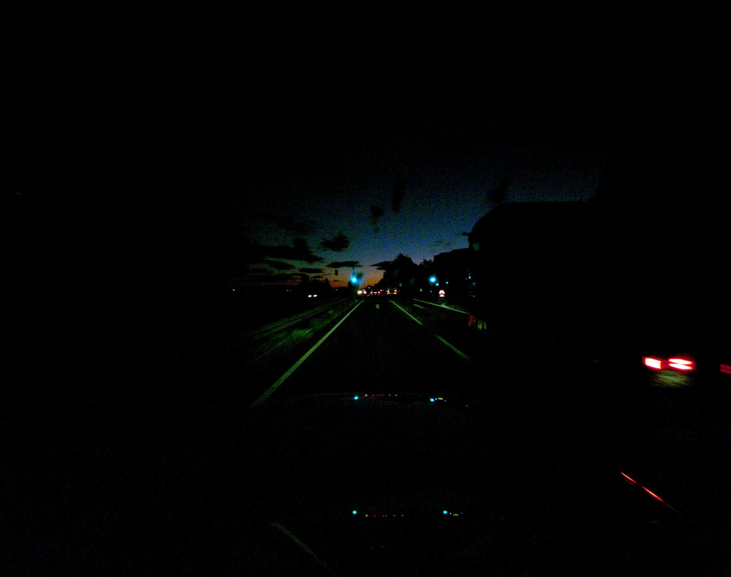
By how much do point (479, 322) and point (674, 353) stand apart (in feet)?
16.8

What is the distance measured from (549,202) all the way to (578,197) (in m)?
0.67

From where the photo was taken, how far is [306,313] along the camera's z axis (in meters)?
10.6

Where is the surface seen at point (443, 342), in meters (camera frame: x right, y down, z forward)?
(2.04, 1.53, 7.63)

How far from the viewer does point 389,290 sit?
63925 mm

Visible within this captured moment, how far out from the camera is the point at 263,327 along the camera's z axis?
20.9 feet

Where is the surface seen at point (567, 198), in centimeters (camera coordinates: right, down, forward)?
(431, -192, 599)

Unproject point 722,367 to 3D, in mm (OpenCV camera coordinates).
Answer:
(3014, 682, 2340)

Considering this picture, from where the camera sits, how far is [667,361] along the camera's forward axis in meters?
2.68

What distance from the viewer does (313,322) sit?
10.1m

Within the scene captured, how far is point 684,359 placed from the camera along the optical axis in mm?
2508

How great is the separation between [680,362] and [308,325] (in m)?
8.85

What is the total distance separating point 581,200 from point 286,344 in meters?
7.42

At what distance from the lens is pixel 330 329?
1027cm

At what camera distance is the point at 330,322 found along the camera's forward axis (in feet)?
40.1

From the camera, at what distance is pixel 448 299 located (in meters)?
31.1
